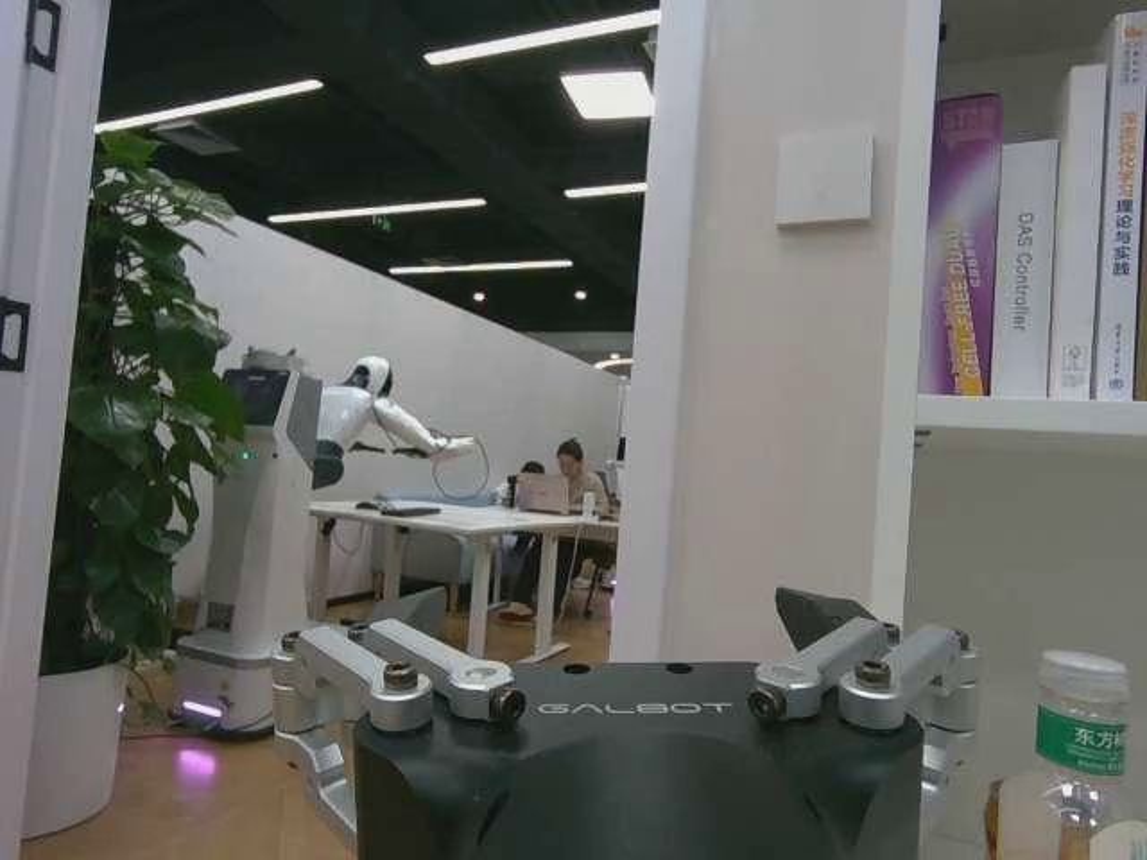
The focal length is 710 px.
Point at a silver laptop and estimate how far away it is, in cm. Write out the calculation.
Position in the image: (543, 493)
Edge pixels: (516, 491), (566, 495)
Size in pixels = √((566 - 516)² + (495 - 491)²) = 50 px
True size ≈ 31.5 cm
Depth = focal length × true size / size in pixels = 710 × 31.5 / 50 = 447.3 cm
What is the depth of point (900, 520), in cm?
40.4
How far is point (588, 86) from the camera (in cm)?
454.7
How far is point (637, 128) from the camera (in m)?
5.47
